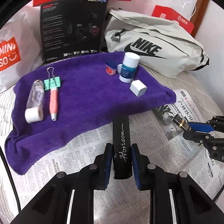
[request] Would a 2 centimeters slot accommodate the white charger cube located at (138,88) widthwise? (Y/N)
[reply] N
